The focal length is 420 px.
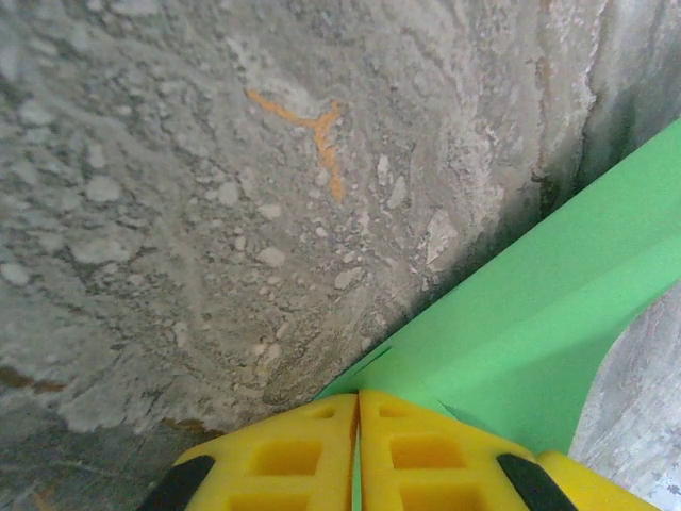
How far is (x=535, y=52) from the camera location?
0.074 meters

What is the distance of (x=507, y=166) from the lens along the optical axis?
0.276ft

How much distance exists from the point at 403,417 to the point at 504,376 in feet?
0.165

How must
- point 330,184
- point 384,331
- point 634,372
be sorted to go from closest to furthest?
point 330,184 → point 384,331 → point 634,372

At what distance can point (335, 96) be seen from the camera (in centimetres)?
5.8

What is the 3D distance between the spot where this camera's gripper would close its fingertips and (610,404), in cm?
18.8

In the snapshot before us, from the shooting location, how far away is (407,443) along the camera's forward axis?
0.070 metres

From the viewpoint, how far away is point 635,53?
0.091 m

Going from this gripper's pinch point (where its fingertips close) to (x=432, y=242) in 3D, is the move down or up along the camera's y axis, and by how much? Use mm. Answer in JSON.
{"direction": "up", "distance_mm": 38}

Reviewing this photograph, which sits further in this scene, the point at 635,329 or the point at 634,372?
the point at 634,372

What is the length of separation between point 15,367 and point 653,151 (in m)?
0.117

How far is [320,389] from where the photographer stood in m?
0.084

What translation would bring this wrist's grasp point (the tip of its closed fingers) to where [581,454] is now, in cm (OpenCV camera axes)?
(13.1, 7.6, 13.9)

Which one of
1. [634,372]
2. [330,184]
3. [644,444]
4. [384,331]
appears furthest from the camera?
[644,444]

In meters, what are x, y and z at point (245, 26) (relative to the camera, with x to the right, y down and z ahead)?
(-0.012, -0.027, 0.048)

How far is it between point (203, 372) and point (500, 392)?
0.086 m

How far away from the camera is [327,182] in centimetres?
6.3

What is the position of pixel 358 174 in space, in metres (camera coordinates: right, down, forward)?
(0.002, -0.013, 0.066)

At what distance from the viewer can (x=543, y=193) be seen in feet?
0.313

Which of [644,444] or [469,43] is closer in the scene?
[469,43]

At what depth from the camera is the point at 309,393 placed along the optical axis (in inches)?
3.27

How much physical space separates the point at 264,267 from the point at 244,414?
3.0cm

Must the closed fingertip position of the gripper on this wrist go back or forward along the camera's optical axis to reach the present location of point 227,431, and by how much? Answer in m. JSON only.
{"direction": "back", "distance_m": 0.017}

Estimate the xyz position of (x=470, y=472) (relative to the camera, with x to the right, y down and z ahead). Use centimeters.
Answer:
(1.8, 3.0, 5.8)

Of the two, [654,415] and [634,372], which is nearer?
[634,372]

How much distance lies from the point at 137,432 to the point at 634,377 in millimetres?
244

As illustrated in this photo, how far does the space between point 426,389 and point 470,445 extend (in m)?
0.034
